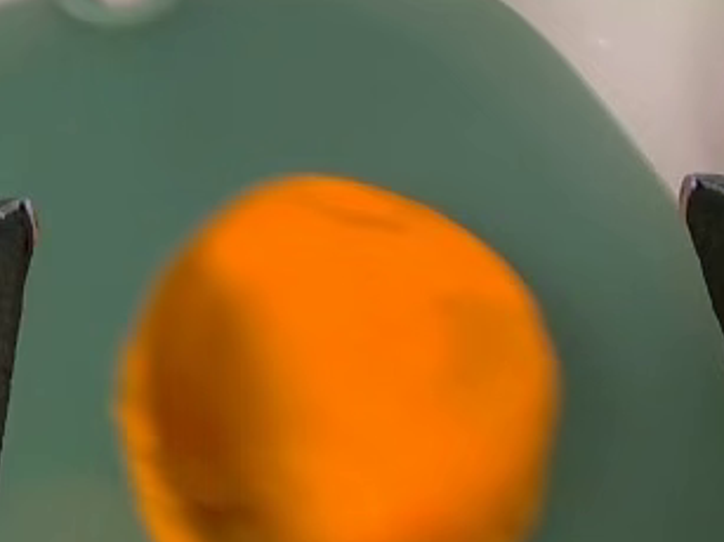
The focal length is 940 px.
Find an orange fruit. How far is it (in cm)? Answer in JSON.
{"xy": [338, 397], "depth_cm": 13.0}
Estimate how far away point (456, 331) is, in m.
0.139
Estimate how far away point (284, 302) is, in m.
0.139
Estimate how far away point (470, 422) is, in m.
0.135
